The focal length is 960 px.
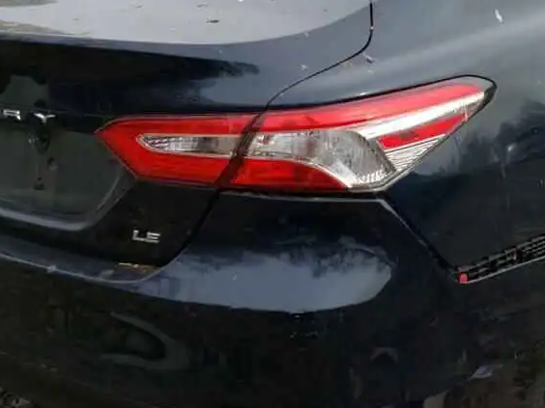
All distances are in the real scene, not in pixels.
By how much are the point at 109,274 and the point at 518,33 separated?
106 cm

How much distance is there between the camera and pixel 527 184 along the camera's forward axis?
2.06 m

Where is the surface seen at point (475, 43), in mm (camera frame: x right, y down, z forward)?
(449, -353, 2064)

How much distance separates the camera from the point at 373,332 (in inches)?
73.1

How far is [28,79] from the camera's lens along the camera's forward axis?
207 cm

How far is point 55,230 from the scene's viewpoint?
83.0 inches

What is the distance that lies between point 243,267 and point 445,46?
2.11ft

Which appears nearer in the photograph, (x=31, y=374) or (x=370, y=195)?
(x=370, y=195)

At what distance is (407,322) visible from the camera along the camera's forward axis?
6.19 ft

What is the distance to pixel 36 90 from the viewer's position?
2.05 meters

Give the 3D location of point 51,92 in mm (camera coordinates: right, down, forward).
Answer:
(-458, -236, 2024)

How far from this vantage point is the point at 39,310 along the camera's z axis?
2124 mm

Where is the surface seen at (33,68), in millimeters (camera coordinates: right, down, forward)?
(-504, -288, 2053)

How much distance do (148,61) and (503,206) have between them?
80cm

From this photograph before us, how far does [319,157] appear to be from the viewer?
1.81 m

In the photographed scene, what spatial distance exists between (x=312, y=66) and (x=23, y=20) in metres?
0.76

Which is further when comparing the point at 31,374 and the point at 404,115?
the point at 31,374

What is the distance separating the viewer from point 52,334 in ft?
6.96

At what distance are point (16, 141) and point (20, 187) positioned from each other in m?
0.11

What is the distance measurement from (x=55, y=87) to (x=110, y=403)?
0.68 meters

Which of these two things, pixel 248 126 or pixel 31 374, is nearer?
pixel 248 126
